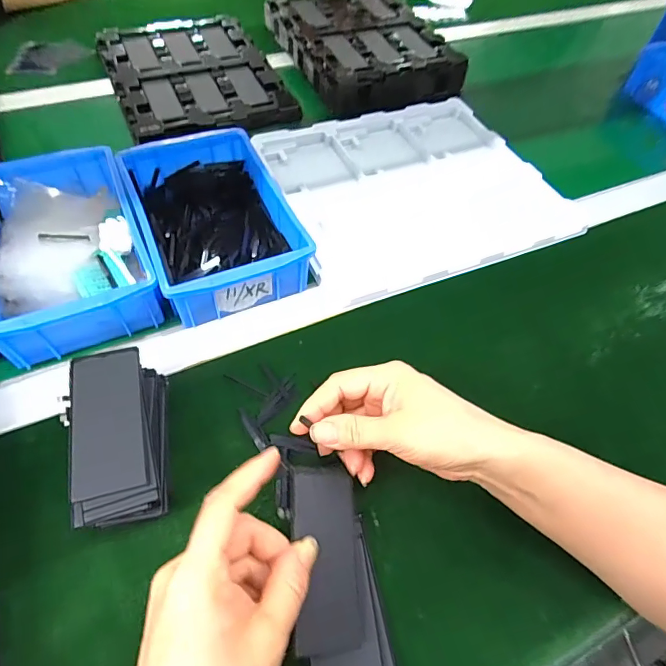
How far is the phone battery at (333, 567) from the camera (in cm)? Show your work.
Edges: (323, 466), (329, 654)
True size ≈ 11.4 cm
Size in the image = √((329 - 323)² + (654 - 466)²) = 188 px
Focal length ≈ 440 px
Depth = focal length × true size / size in the image = 440 × 11.4 / 188 = 26.7 cm
